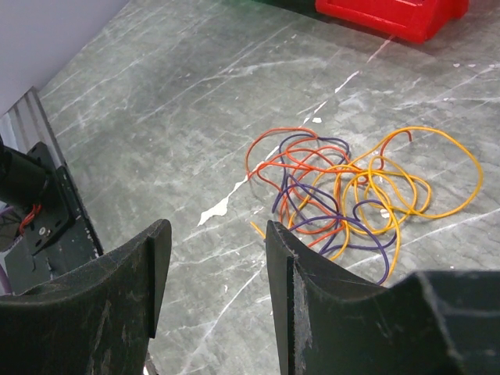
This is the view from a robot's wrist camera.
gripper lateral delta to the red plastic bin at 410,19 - right by 0.154 m
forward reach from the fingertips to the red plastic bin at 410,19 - 0.205 m
